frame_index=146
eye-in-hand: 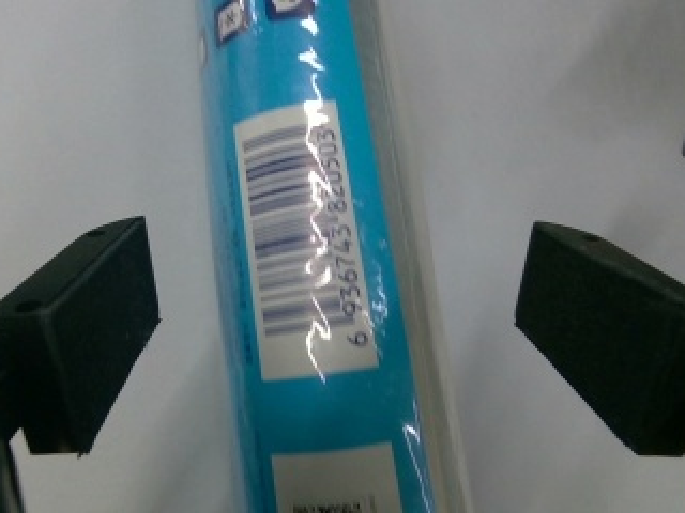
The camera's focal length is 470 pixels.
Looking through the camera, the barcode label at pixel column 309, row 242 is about 4.0 in away.
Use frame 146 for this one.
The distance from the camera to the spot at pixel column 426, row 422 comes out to 4.0 in.
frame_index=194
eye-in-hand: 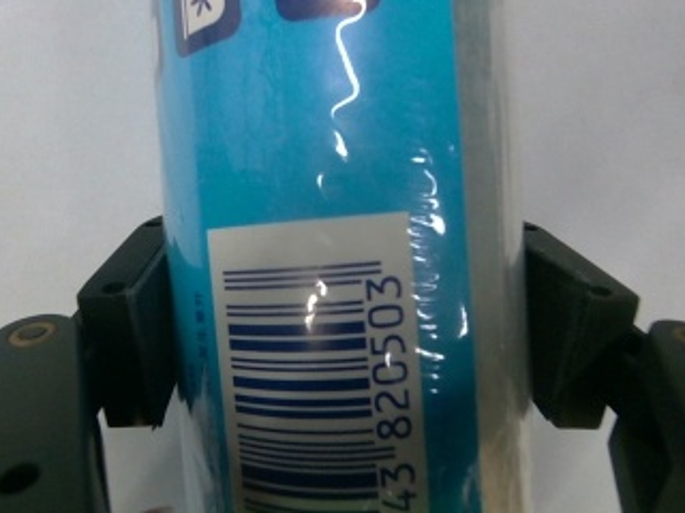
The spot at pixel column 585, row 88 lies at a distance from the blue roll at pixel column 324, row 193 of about 3.7 in.
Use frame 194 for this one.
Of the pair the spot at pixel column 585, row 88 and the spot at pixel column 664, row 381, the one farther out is the spot at pixel column 585, row 88.
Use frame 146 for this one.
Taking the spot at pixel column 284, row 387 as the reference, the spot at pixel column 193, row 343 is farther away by 2.0 in.
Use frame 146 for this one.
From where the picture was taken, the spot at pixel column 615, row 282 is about 3.1 in away.
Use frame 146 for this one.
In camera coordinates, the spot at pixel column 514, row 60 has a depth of 7.2 in.
